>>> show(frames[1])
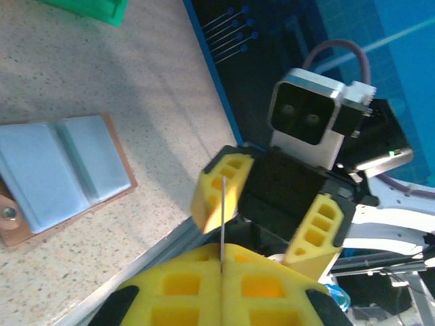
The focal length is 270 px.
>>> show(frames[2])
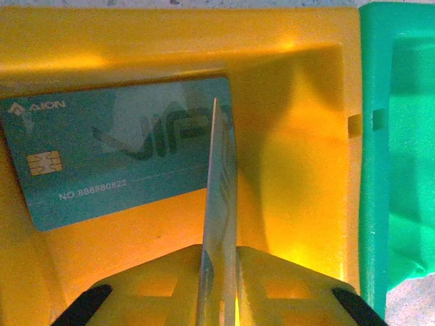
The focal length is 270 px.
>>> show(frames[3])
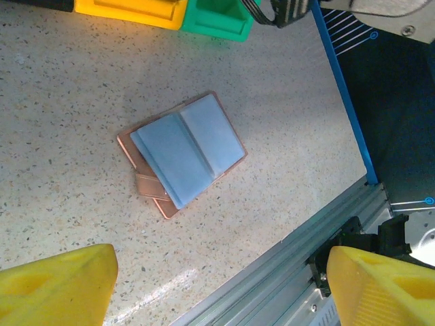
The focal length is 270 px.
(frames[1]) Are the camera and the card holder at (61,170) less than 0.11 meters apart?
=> No
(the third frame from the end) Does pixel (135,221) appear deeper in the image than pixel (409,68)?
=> No
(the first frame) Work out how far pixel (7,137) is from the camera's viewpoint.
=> 0.223 meters
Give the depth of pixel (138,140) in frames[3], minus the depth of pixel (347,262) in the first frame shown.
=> -0.440 meters
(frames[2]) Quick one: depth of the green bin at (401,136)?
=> 0.180 meters
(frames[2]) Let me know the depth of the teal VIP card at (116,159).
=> 0.116 meters
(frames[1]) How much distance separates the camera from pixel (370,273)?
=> 0.688 meters
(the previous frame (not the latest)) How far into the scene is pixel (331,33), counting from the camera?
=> 0.073 meters
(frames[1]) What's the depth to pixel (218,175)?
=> 0.185 meters
